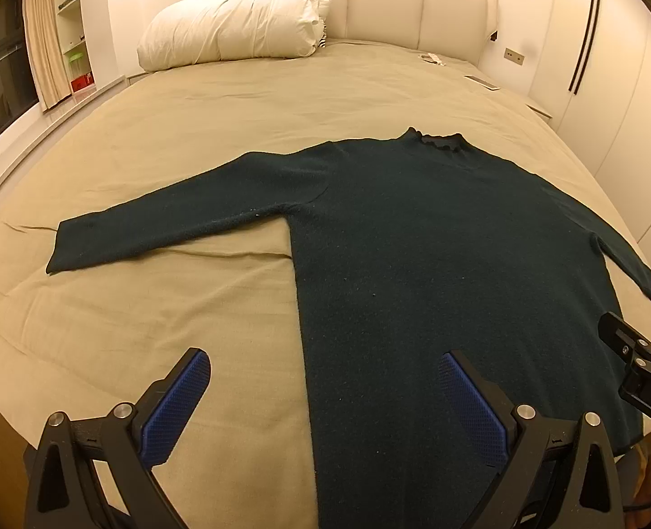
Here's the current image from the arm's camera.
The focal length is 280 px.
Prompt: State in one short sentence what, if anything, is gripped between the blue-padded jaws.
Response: Nothing appears to be gripped between the blue-padded jaws.

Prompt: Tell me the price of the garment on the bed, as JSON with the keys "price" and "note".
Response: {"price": null, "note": "The price can't be told from the photo."}

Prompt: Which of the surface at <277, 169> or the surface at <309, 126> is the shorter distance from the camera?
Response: surface at <277, 169>

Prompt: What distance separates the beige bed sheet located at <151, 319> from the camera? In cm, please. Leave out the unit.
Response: 26.1

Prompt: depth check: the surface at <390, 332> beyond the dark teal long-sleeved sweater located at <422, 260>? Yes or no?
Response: no

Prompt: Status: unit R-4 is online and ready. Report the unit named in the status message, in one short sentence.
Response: The status message names unit R-4.

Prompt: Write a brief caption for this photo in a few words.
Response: Dark sweater laid out on a bed

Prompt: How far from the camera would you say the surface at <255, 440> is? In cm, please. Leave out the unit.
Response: 20.1

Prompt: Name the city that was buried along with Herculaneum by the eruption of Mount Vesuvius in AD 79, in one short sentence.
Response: Pompeii was buried along with Herculaneum by that eruption.

